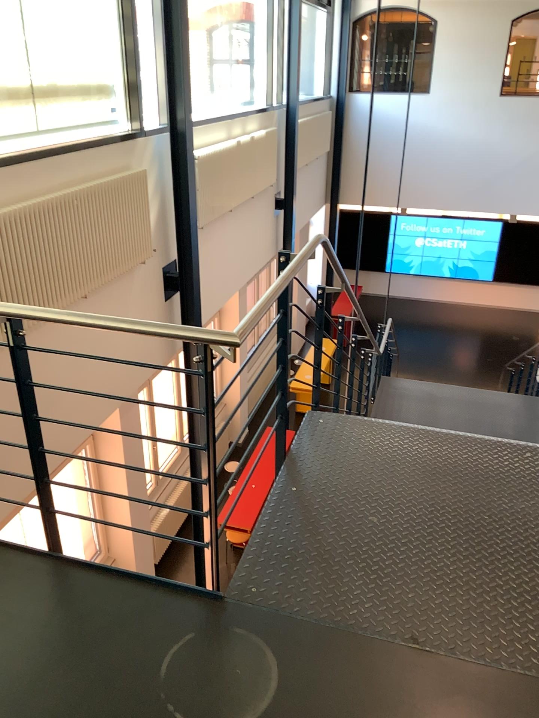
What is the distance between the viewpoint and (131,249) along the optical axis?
4.81 meters

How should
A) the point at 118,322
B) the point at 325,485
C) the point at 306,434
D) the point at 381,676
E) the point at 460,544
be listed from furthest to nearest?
the point at 306,434, the point at 325,485, the point at 460,544, the point at 381,676, the point at 118,322

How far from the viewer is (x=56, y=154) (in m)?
3.98

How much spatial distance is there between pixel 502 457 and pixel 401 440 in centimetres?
47

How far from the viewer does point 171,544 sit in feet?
6.90

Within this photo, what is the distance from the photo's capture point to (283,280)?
2227 millimetres

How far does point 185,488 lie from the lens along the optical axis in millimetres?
2115

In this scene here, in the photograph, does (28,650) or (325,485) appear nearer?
(28,650)

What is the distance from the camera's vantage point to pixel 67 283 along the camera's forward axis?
402 centimetres

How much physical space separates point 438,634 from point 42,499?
146cm

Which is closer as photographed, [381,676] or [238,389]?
[381,676]

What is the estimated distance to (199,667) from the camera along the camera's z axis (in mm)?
1785

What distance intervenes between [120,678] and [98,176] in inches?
139

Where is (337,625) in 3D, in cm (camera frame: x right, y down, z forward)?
(22, 88, 192)

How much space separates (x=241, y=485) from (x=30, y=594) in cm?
82

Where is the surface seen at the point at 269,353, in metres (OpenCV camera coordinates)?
(0.00, 0.01, 2.55)

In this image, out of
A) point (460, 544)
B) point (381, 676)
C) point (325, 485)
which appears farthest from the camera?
point (325, 485)

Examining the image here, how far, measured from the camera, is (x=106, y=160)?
14.8 ft

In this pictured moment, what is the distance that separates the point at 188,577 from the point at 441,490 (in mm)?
1142

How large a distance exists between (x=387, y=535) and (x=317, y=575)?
35 cm

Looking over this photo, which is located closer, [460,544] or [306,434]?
[460,544]

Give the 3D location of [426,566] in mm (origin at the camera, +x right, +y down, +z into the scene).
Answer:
(572, 779, 2158)

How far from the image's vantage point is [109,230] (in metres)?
4.48
